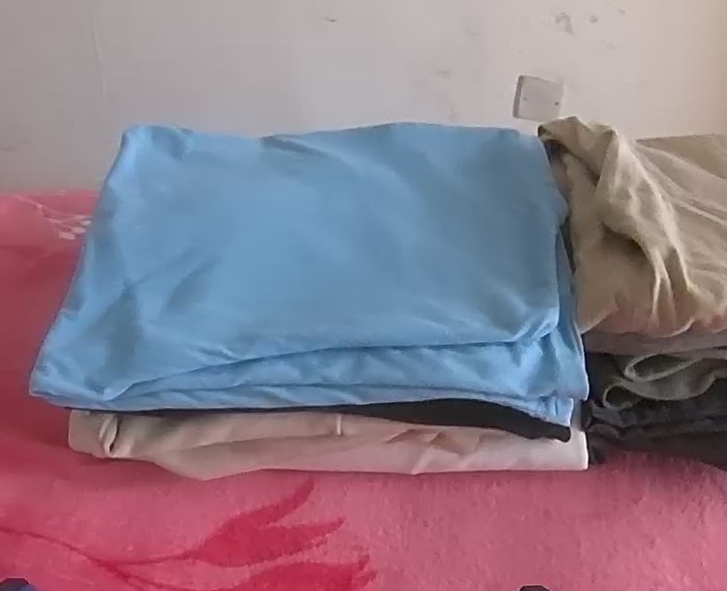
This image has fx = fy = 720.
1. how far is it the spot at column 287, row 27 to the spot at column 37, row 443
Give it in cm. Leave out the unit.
104.7
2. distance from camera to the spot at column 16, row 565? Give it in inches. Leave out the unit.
13.7
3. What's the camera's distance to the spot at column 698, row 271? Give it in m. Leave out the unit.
0.380
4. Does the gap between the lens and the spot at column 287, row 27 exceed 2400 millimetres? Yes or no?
No
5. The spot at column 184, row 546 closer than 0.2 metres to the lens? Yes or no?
No
